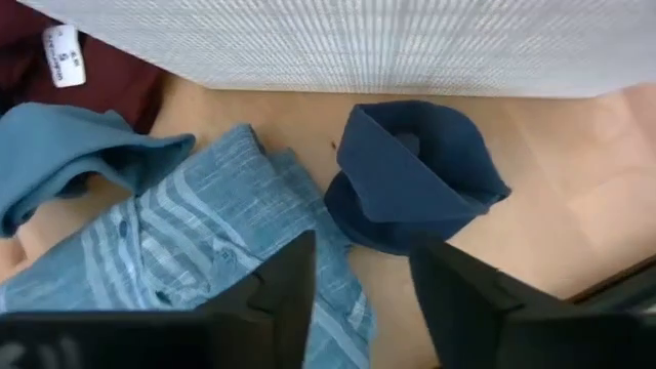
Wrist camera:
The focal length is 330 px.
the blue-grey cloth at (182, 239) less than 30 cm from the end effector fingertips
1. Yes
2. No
1
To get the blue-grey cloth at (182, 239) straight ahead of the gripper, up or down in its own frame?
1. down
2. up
1
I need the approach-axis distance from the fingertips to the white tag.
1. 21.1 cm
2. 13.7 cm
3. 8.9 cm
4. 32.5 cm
1
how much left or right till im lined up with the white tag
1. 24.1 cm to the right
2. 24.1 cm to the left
2
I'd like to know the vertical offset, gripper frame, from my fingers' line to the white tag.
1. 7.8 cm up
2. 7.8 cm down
1
